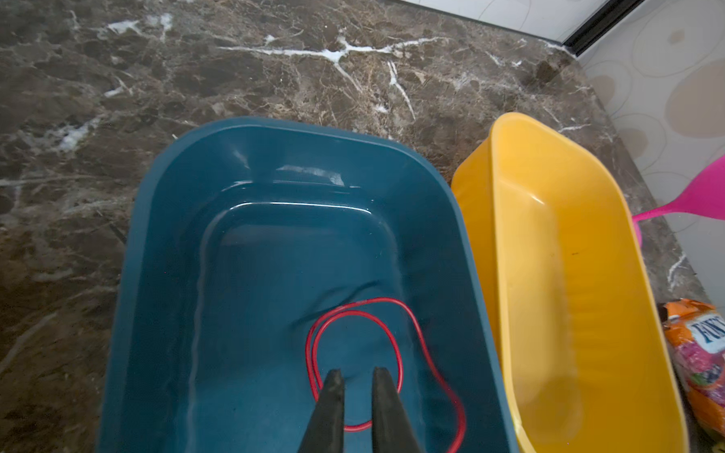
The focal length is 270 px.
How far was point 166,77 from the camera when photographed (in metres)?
0.193

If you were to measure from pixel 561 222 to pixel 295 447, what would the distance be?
1.015 ft

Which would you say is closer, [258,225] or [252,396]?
[252,396]

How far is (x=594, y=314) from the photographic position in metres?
0.246

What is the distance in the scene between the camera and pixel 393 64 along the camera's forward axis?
296mm

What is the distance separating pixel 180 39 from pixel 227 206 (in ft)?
0.455

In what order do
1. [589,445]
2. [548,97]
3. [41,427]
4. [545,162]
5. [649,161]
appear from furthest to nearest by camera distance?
[649,161] > [548,97] > [545,162] > [589,445] > [41,427]

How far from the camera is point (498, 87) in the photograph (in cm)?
36.5

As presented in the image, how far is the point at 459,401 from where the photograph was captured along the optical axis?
0.156 metres

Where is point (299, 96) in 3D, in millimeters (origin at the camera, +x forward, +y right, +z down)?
(233, -54, -103)

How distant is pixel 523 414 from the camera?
0.211 meters

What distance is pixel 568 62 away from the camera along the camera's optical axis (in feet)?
1.584

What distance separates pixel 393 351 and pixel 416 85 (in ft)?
0.832

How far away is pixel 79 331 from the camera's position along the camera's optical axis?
13.2 centimetres

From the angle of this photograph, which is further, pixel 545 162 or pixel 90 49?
pixel 545 162

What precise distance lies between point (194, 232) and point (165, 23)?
16.7cm

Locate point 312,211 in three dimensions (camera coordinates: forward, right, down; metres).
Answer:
(0.194, -0.036, -0.010)

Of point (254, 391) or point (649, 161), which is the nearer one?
point (254, 391)

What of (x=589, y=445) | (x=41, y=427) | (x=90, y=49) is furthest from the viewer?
(x=589, y=445)

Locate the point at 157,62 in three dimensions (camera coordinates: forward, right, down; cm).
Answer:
(19.3, -14.7, -10.9)

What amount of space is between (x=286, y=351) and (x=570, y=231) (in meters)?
0.294

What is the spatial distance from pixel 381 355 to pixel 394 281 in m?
0.048

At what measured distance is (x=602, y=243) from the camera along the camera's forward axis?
0.257 metres
